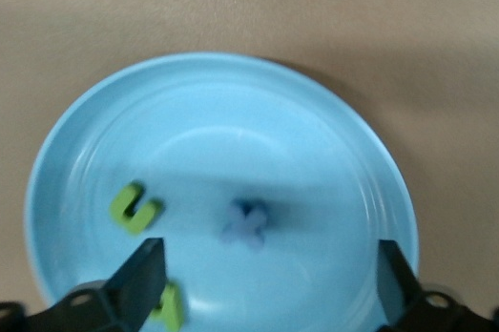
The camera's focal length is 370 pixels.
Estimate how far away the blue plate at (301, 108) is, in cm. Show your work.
Physical size ≈ 19.0 cm
Opposite edges: (26, 199), (410, 199)
Size in pixels = 410 − 26 = 384 px
Depth = focal length × physical size ÷ size in pixels = 370 × 19.0 ÷ 384 = 18.3 cm
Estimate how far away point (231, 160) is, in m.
0.199
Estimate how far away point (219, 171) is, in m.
0.201
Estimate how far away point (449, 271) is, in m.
0.210
